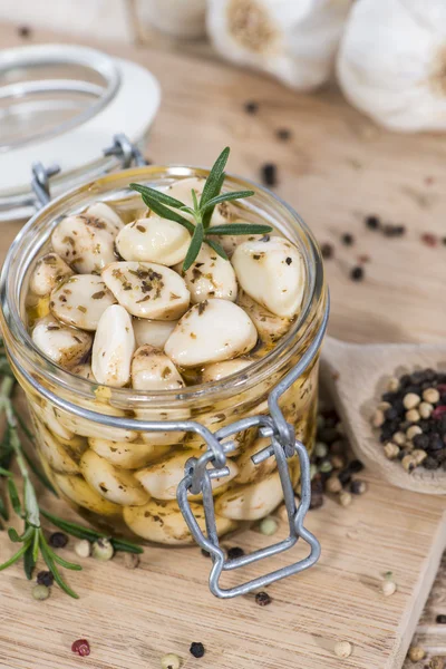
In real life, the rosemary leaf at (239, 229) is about 1.7 cm long.
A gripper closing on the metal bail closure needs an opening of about 3.1 cm.
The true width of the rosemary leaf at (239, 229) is 0.3 cm.
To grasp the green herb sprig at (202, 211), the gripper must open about 3.8 cm.
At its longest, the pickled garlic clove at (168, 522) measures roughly 3.0 cm.
